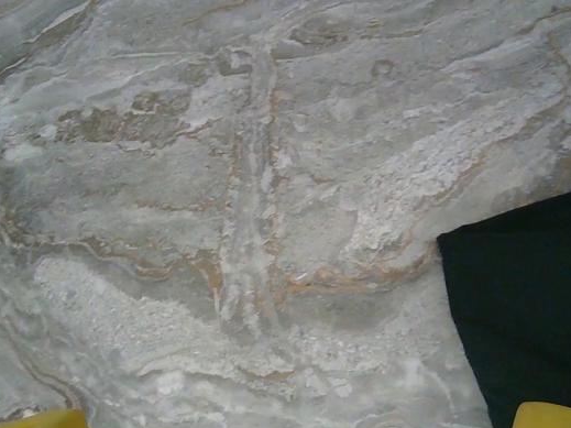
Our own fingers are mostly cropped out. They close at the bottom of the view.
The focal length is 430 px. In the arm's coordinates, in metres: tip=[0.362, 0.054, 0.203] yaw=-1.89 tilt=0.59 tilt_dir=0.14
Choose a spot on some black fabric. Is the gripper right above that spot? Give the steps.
Black fabric: at (546, 277)
Going straight down, the gripper lands at: (385, 342)
Gap right in the image ≈ 0.090 m
Gap up in the image ≈ 0.037 m
Image right, in the arm's axes = (cos(yaw), sin(yaw)) = (cos(-1.89), sin(-1.89)) = (-0.314, -0.949)
Image up, in the arm's axes = (-sin(yaw), cos(yaw)) = (0.949, -0.314)
Move = gap right × image right + gap up × image up = 0.090 × (-0.314, -0.949) + 0.037 × (0.949, -0.314) = (0.007, -0.097) m
New position = tip + move = (0.362, 0.054) + (0.007, -0.097) = (0.369, -0.043) m
Length of the move = √(0.007² + (-0.097)²) = 0.097 m
Lined up (within 0.02 m)? 0.097 ≥ 0.02, so no
